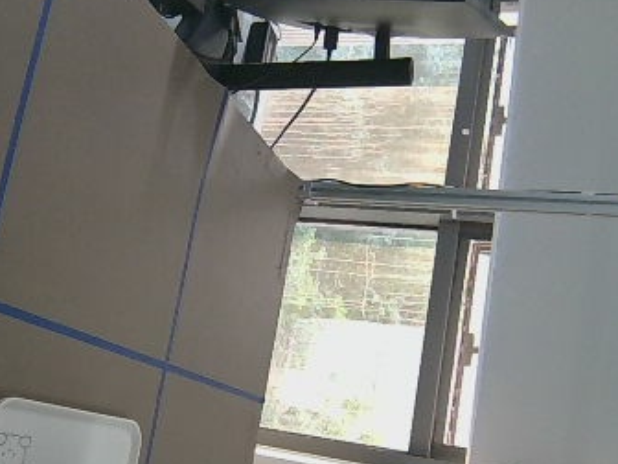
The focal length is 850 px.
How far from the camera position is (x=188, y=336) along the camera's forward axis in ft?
3.827

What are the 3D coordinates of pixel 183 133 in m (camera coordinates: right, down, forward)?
(-0.163, -0.127, 1.108)

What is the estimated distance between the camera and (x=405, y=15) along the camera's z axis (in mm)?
1137

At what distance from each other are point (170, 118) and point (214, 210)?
185 mm

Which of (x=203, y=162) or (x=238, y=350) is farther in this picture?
(x=238, y=350)

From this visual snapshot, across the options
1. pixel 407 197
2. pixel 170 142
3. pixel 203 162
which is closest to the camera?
pixel 170 142

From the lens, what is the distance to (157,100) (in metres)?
1.040

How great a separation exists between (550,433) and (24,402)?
1.984 m

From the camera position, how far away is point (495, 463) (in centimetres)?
252.5

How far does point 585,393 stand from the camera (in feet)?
8.200

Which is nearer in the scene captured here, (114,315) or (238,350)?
(114,315)

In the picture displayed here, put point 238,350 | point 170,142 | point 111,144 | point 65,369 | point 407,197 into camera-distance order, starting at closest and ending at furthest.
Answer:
point 65,369, point 111,144, point 170,142, point 238,350, point 407,197

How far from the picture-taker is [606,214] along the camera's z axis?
1.460m

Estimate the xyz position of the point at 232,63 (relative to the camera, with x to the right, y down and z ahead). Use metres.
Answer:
(-0.120, -0.261, 1.347)

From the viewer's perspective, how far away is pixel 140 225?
1.021 m

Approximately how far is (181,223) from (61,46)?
332 millimetres

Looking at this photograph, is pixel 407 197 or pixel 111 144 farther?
pixel 407 197

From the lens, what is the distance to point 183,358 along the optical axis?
1.153 m

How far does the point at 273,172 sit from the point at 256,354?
0.994 feet

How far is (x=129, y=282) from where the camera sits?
1.006 meters

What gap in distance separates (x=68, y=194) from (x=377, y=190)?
0.817 m

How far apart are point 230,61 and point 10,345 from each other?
2.352ft

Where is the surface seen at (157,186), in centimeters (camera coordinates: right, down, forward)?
(-18.8, -5.6, 105.4)
